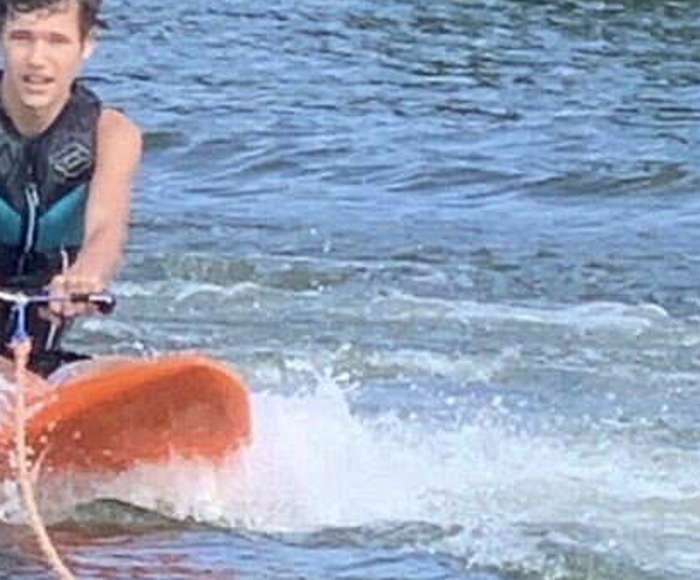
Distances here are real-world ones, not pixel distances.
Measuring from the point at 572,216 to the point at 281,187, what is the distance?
4.65 feet

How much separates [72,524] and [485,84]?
35.0 feet

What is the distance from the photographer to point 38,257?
8.95 meters

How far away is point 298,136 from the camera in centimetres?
1717

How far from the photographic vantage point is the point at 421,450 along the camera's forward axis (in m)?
10.1

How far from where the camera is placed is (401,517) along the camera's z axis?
9.31 metres

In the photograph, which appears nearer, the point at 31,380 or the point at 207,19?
the point at 31,380

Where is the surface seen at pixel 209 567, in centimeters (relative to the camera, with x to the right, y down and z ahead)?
(-36, 70, 864)

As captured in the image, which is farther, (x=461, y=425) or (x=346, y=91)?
(x=346, y=91)

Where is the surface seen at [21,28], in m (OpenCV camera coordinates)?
(-0.83, -0.66, 8.56)

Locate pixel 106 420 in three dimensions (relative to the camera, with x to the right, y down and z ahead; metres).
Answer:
(-0.64, 0.34, 8.97)

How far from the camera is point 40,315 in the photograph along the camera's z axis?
875cm

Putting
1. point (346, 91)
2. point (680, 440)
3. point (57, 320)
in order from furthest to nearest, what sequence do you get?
1. point (346, 91)
2. point (680, 440)
3. point (57, 320)

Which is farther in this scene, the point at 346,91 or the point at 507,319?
the point at 346,91

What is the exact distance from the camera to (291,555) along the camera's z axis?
28.9 ft

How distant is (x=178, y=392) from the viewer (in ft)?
29.5

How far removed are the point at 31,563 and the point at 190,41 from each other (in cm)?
1241

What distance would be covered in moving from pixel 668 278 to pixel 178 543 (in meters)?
5.14

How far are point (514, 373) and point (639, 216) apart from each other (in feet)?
12.5

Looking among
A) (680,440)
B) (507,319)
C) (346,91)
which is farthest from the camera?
(346,91)

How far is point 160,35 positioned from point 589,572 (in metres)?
12.6

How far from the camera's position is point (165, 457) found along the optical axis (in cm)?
914

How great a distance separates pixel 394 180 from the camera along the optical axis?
52.9ft
